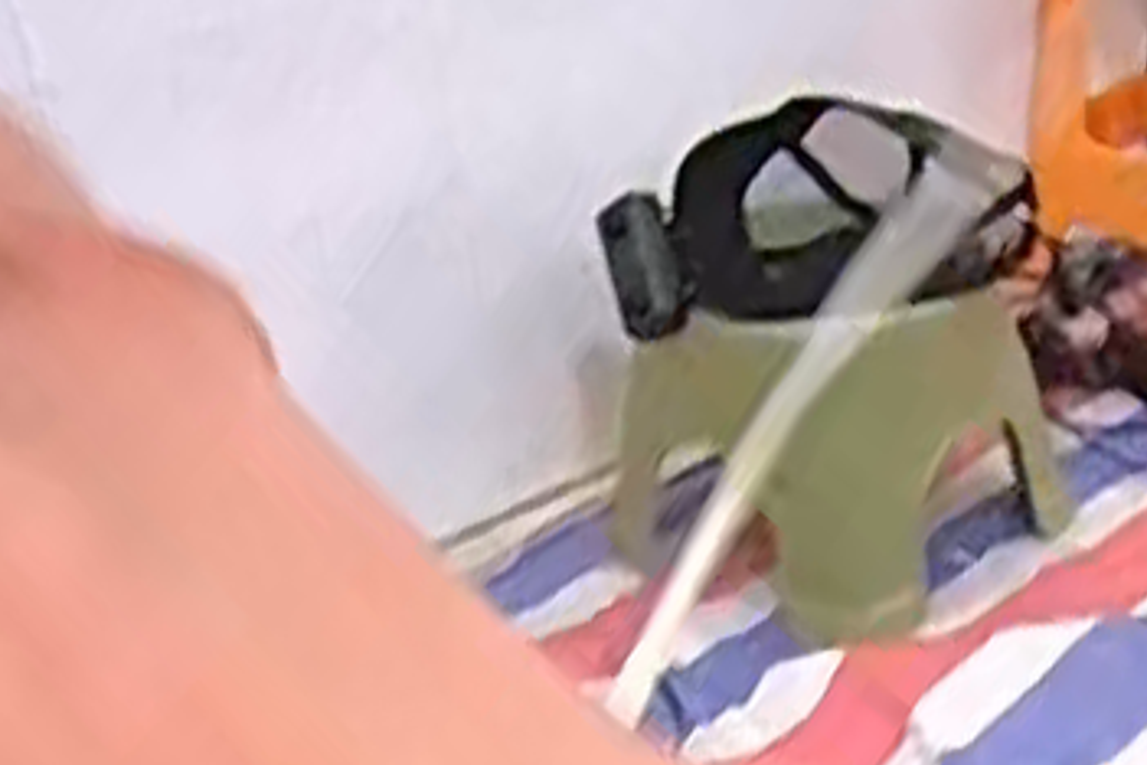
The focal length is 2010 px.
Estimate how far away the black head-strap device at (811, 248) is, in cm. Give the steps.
Edge pixels: (599, 237), (1031, 174)
Physical size ≈ 33.6 cm
Size in the image = √((1031 - 599)² + (237 - 174)²) = 437 px
Distance from the camera = focal length × physical size / size in the image = 2010 × 33.6 / 437 = 154.5 cm
